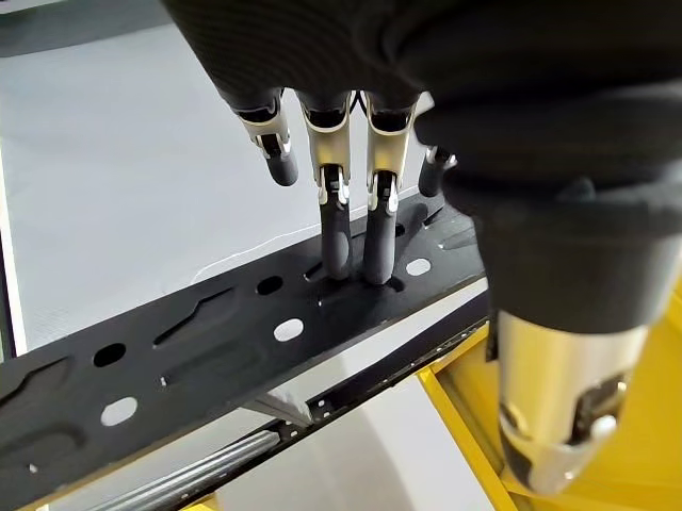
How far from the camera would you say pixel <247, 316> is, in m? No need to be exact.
That's 0.16 m.
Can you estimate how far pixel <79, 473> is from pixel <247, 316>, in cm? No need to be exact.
Roughly 9 cm in a straight line.
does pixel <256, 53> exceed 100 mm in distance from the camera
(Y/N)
N
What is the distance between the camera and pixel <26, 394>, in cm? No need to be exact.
Maybe 15 cm.
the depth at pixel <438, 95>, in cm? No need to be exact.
I'd estimate 6 cm.
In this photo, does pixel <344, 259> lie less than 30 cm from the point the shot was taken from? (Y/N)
Y
